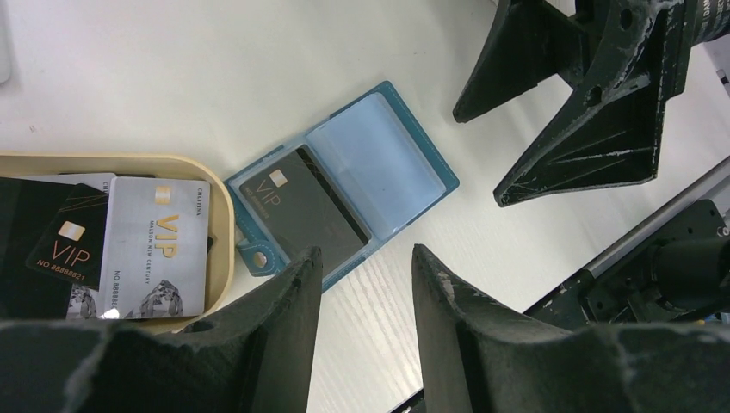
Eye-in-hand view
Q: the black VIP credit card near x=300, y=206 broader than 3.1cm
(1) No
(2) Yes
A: 2
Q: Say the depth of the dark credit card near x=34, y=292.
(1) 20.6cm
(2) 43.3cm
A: 1
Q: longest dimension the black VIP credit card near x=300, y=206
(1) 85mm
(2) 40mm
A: 1
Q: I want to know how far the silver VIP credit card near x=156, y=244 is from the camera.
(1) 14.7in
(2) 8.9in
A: 2
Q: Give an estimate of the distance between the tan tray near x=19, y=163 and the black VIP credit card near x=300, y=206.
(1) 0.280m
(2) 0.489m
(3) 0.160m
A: 3
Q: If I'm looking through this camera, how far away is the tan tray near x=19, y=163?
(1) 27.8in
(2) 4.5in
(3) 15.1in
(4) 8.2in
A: 4
